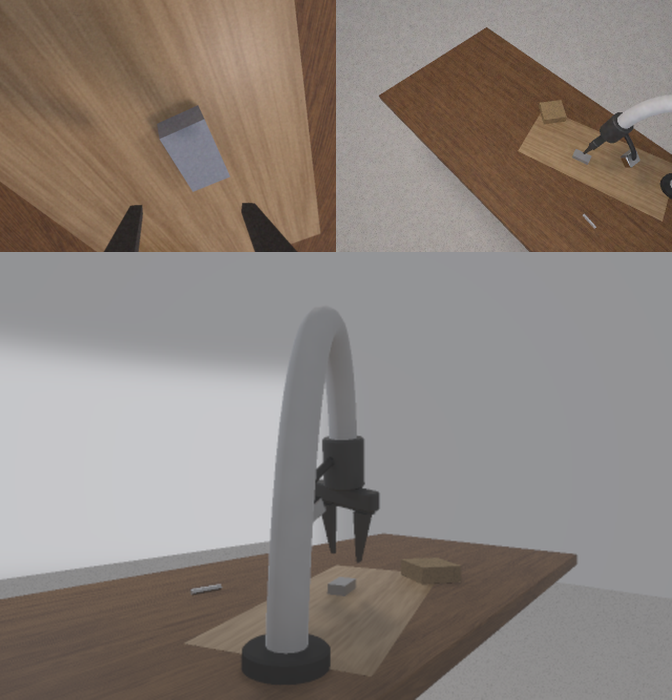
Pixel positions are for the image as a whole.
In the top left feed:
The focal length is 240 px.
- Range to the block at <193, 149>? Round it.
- The camera is 0.16 metres from the block at <193, 149>.
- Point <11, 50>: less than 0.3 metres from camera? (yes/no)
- Yes.
